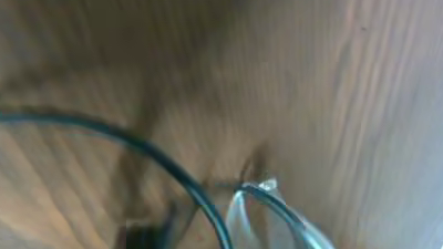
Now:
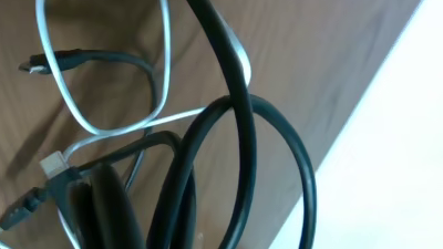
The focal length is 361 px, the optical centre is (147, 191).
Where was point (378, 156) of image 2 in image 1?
out of view
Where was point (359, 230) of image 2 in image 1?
out of view
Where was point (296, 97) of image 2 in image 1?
out of view
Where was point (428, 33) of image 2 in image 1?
out of view
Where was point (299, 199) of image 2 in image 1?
out of view
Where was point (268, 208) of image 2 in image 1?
[428, 217]
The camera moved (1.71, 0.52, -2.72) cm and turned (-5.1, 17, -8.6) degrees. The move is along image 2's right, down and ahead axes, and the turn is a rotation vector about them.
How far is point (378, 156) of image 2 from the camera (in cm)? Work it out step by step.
In image 1: out of view, so can't triangulate
Depth by eye: about 57.9 cm
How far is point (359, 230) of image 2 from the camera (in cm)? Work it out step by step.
In image 1: out of view, so can't triangulate
Depth by eye: about 69.7 cm
